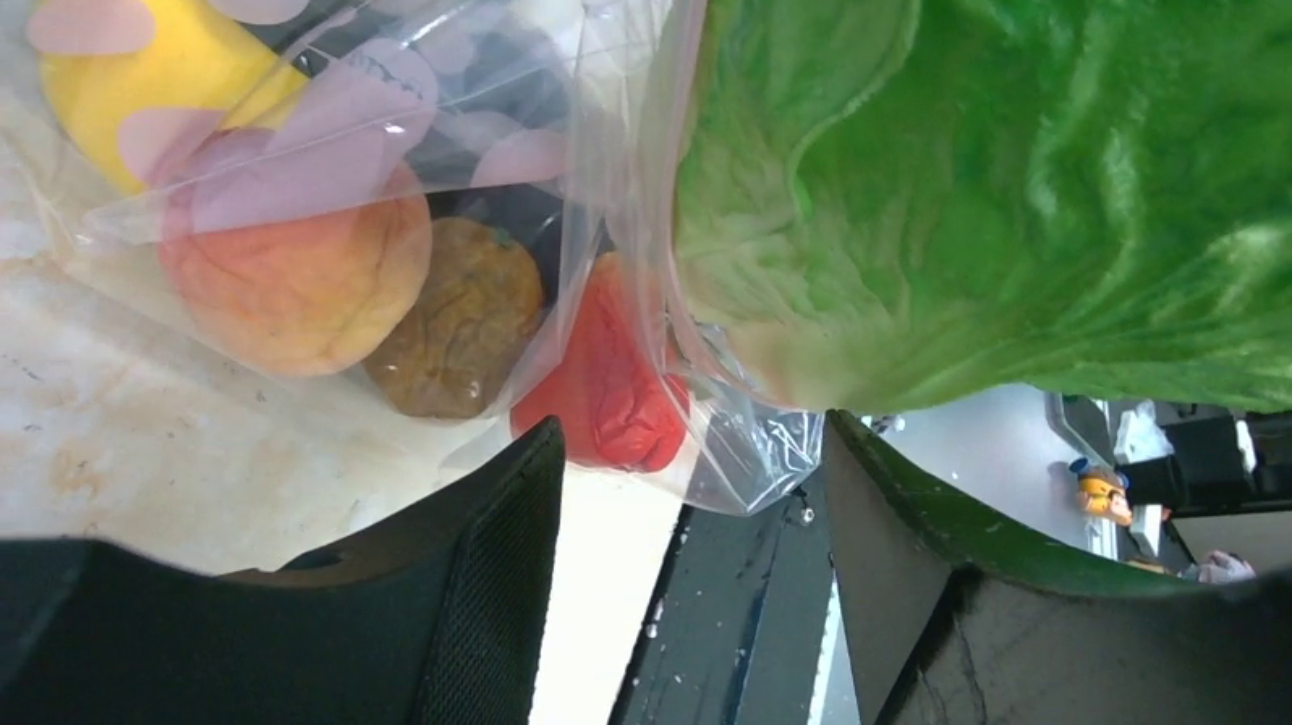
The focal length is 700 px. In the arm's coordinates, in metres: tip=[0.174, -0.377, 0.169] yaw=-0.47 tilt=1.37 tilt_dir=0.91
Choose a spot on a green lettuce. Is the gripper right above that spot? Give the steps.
Green lettuce: at (1027, 167)
Going straight down, the gripper lands at: (697, 427)
Offset right in the image: about -0.022 m, after correcting for the viewing angle (in raw pixels, the point is right of the landing spot)
Offset up in the image: about 0.009 m
Image right, in the arm's axes = (cos(yaw), sin(yaw)) = (cos(-0.47), sin(-0.47)) = (0.892, -0.453)
Image up, in the arm's axes = (-sin(yaw), cos(yaw)) = (0.453, 0.892)
Move = offset right * image right + offset up * image up = -0.022 * (0.892, -0.453) + 0.009 * (0.453, 0.892) = (-0.016, 0.018) m
Goal = tip + move = (0.174, -0.377) + (-0.016, 0.018) = (0.158, -0.359) m
Length of the move = sqrt((-0.016)^2 + 0.018^2) = 0.024 m
Lined up (within 0.02 m)? 0.024 >= 0.02, so no
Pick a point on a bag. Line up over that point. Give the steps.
Bag: at (316, 138)
Going straight down, the gripper lands at: (697, 427)
Offset right in the image: about -0.077 m
Offset up in the image: about 0.061 m
Image right, in the arm's axes = (cos(yaw), sin(yaw)) = (cos(-0.47), sin(-0.47)) = (0.892, -0.453)
Image up, in the arm's axes = (-sin(yaw), cos(yaw)) = (0.453, 0.892)
Move = offset right * image right + offset up * image up = -0.077 * (0.892, -0.453) + 0.061 * (0.453, 0.892) = (-0.041, 0.089) m
Goal = tip + move = (0.174, -0.377) + (-0.041, 0.089) = (0.133, -0.288) m
Length of the move = sqrt((-0.041)^2 + 0.089^2) = 0.098 m
Lined up before the move (within 0.02 m)? 0.098 >= 0.02, so no
